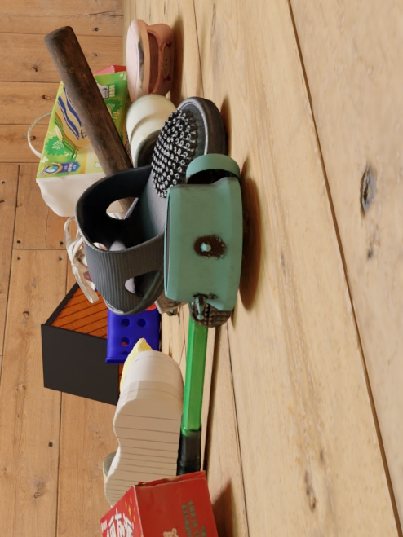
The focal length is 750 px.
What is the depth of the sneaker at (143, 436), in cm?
86.3
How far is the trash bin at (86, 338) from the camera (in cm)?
134.5
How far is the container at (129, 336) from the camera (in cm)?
118.7
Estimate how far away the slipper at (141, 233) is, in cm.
65.7
